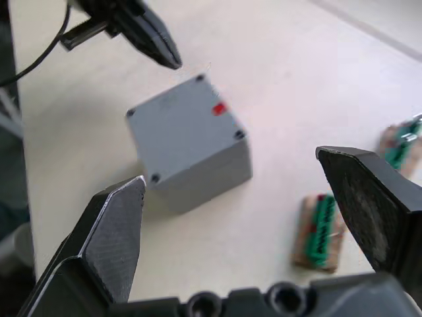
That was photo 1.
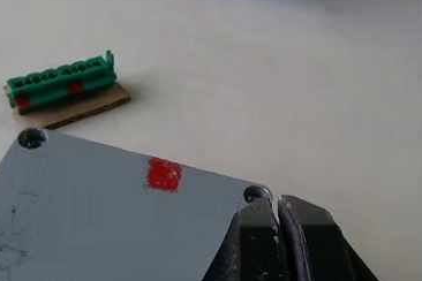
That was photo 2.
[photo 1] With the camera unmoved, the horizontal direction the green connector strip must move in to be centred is left.
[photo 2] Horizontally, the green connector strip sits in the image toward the left.
